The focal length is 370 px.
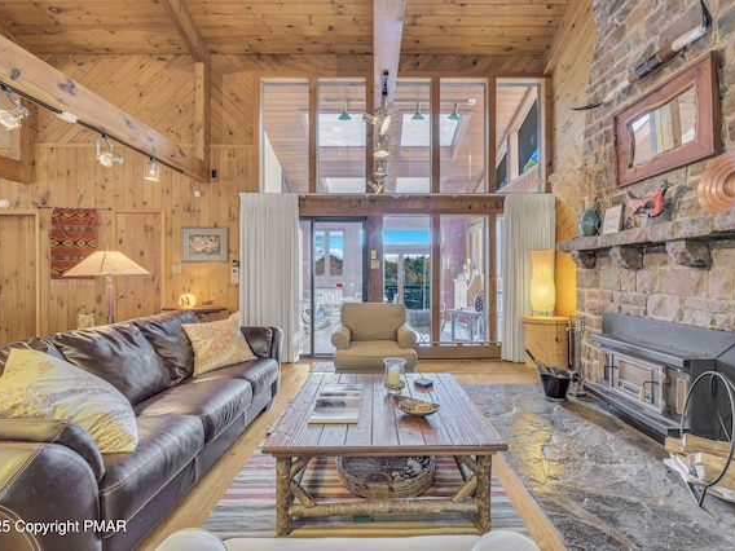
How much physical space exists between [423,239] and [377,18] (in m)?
2.87

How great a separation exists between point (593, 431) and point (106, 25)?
7081 mm

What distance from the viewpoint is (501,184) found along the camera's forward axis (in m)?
5.24

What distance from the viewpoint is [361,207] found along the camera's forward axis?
5.17m

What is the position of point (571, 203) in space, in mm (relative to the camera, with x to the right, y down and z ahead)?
(2288, -802, 4122)

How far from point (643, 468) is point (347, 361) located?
2.31 metres

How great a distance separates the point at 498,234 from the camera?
16.9 feet

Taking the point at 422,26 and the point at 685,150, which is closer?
the point at 685,150

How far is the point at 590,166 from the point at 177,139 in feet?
17.0

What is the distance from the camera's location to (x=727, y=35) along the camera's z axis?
7.22ft

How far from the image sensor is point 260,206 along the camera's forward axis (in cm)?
510

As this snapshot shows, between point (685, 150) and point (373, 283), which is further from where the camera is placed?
point (373, 283)

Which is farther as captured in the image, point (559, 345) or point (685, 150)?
point (559, 345)

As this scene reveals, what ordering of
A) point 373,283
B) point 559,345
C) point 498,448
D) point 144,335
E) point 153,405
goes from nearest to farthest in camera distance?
point 498,448, point 153,405, point 144,335, point 559,345, point 373,283

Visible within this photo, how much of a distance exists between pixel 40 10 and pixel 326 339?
5584mm

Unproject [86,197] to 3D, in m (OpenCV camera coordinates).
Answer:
(-3.85, -1.07, 5.25)

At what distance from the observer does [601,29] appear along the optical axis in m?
3.53

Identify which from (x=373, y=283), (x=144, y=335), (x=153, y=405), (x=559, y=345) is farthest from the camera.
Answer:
(x=373, y=283)

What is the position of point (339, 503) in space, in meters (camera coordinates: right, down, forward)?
(-0.12, 1.04, 1.71)

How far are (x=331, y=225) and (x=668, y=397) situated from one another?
4120 millimetres

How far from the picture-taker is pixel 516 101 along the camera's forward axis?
5.32 m

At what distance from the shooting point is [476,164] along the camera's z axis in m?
5.23

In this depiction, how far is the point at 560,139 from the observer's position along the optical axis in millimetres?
4835
